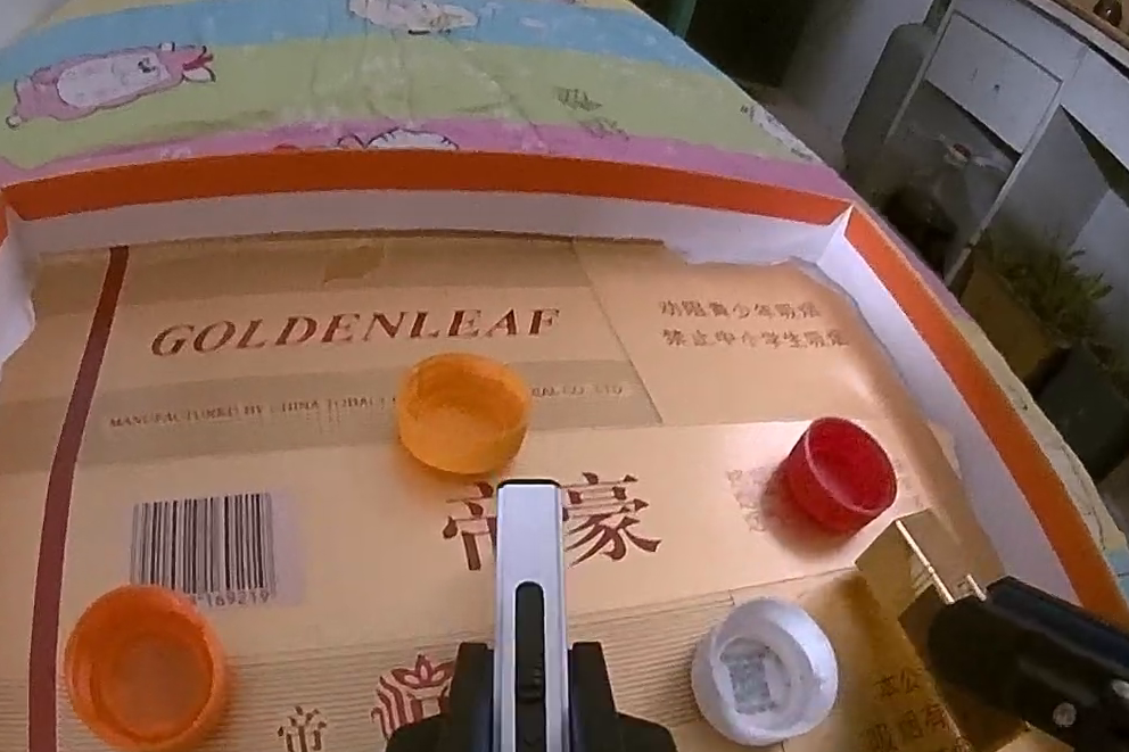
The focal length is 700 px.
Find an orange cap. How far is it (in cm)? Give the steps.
Location: (462, 410)
Opposite edges: (397, 415), (528, 415)
Size in pixels = 528 − 397 = 131 px
Real size ≈ 3.0 cm
Depth = focal length × real size ÷ size in pixels = 700 × 3.0 ÷ 131 = 16.0 cm
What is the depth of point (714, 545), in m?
0.16
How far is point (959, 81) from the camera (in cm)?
101.0
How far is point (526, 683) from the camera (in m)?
0.11
